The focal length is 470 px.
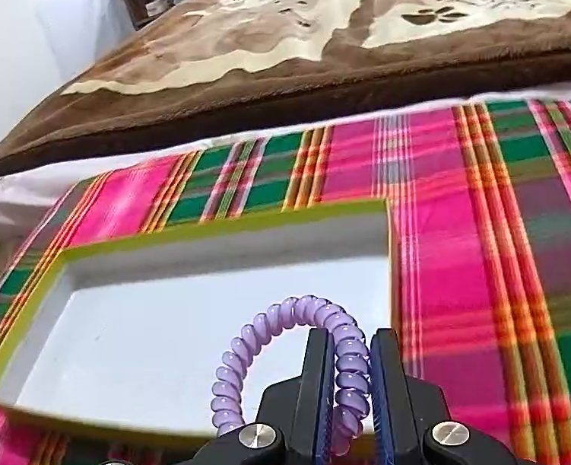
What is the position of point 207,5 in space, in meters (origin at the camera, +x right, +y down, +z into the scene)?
(-0.295, -0.791, 1.502)

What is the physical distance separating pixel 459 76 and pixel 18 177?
0.716 m

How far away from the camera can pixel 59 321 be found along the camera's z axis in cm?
35.0

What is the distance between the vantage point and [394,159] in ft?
1.191

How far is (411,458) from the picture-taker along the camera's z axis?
6.8 cm

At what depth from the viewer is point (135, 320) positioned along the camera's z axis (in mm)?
319

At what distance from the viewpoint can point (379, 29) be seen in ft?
2.686

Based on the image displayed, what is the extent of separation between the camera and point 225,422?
123 millimetres

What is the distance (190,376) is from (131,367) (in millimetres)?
49

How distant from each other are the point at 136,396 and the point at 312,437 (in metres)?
0.221

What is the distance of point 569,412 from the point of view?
0.560 feet

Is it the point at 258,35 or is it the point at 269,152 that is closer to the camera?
the point at 269,152

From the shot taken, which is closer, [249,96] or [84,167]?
[249,96]

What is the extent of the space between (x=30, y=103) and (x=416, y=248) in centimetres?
190.6

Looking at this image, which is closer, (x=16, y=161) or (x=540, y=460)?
(x=540, y=460)

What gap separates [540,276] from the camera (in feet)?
0.757

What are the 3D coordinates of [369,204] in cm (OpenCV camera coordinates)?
(5.1, -1.7, 28.2)
